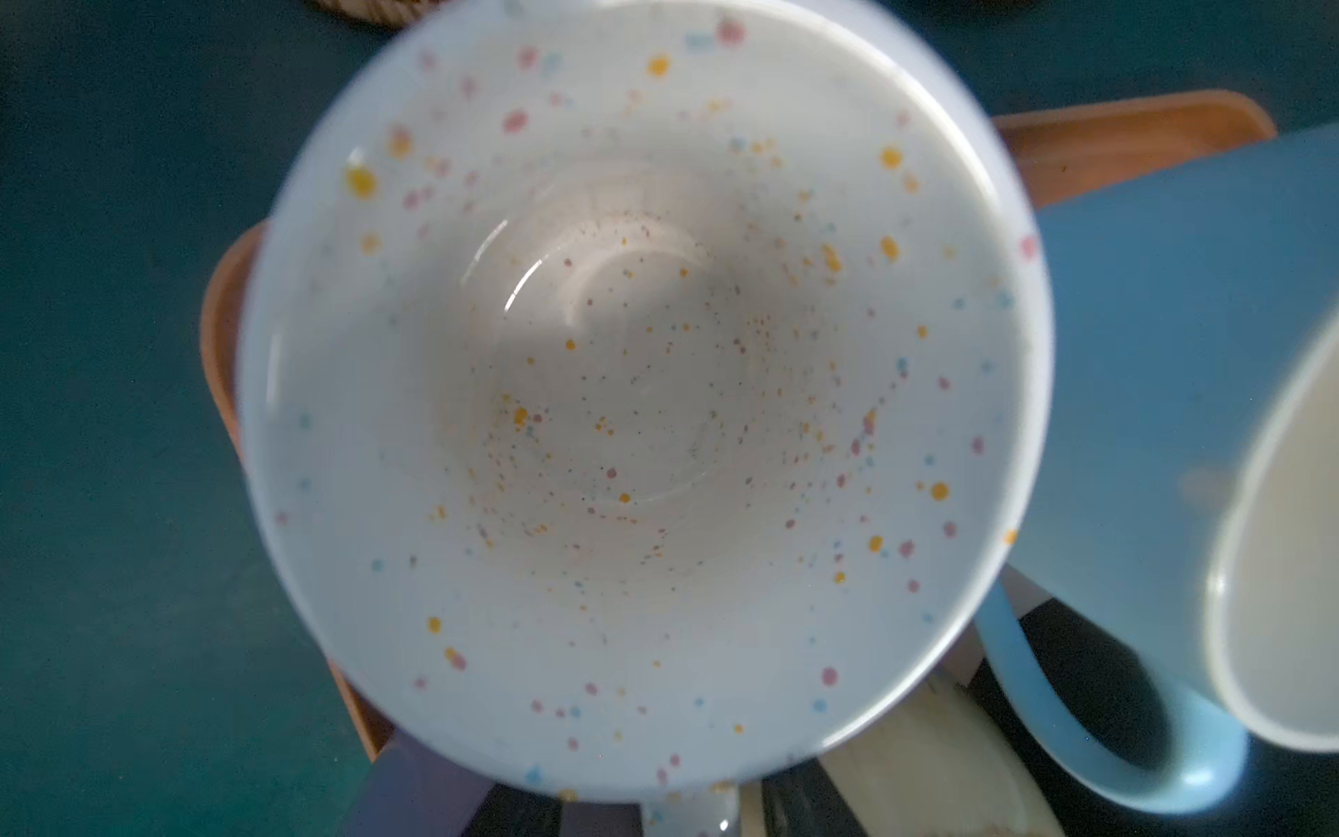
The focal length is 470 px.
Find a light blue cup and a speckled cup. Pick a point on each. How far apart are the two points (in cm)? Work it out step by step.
Light blue cup: pixel (1183, 513), depth ≈ 5.7 cm
Speckled cup: pixel (648, 326), depth ≈ 11.7 cm
Gap in the image plane ≈ 7.6 cm
Depth gap = 11.7 - 5.7 = 6.0 cm
Straight-line distance = sqrt(gap in the image plane^2 + depth gap^2) = sqrt(7.6^2 + 6.0^2) = 9.7 cm
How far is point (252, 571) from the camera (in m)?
0.146
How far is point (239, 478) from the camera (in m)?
0.138
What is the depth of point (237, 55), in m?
0.110
